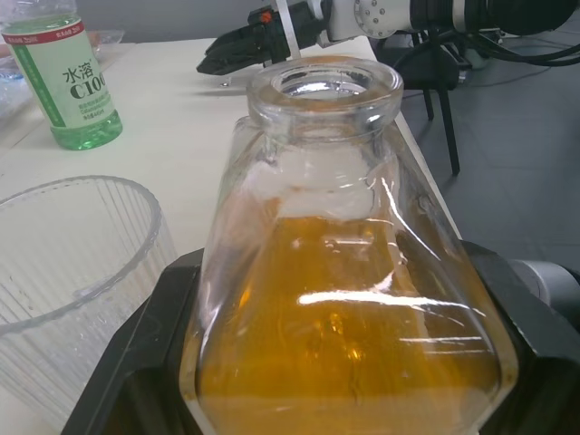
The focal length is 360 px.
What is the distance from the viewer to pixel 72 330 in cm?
9.5

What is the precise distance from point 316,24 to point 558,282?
356 millimetres

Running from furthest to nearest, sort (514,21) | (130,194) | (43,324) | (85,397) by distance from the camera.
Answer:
(514,21) > (130,194) > (43,324) > (85,397)

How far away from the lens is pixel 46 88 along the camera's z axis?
302 mm

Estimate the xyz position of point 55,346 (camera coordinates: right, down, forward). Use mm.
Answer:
(-64, 35, 96)

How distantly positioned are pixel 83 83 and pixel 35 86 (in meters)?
0.037

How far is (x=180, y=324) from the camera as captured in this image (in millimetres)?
62

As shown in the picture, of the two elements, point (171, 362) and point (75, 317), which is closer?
point (171, 362)

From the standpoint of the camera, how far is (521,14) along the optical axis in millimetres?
309

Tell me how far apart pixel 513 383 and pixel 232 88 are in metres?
0.430

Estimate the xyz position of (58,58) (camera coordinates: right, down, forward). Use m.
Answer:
(-0.192, -0.132, 0.292)

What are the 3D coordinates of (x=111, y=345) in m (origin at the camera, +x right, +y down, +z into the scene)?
(-0.030, 0.022, 0.061)

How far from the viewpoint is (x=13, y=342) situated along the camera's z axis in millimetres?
90

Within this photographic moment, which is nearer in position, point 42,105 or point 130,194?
point 130,194

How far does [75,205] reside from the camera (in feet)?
0.451

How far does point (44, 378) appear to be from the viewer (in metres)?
0.105

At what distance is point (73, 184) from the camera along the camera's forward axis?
0.444 ft

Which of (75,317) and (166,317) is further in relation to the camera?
(75,317)

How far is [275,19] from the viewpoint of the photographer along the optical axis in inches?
14.98

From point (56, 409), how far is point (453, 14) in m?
0.415

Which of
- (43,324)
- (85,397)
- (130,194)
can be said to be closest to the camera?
(85,397)

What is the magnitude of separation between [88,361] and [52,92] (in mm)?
287

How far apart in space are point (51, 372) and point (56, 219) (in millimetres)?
59
